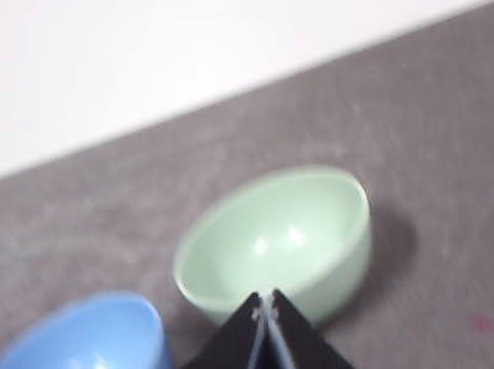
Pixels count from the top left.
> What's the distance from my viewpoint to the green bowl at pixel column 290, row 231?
40.8 centimeters
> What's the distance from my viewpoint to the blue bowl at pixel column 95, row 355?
39.7 centimeters
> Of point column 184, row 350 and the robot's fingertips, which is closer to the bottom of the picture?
Point column 184, row 350
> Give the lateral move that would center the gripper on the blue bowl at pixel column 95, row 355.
Left: 12.0 centimeters
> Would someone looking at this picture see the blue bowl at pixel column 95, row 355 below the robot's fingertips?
Yes
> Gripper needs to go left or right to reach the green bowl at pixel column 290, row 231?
Right
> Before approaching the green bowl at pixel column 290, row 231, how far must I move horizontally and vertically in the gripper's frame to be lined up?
Right: 1.8 centimeters, down: 9.8 centimeters
